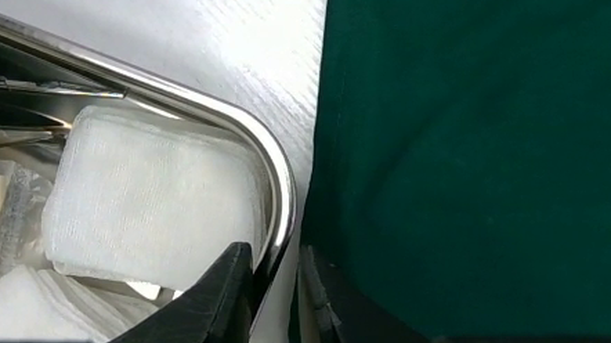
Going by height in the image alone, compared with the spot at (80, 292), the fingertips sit higher.
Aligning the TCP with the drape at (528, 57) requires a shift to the right.
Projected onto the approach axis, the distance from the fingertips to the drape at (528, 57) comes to 6.6 centimeters.
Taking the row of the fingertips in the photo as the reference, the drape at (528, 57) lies above it.
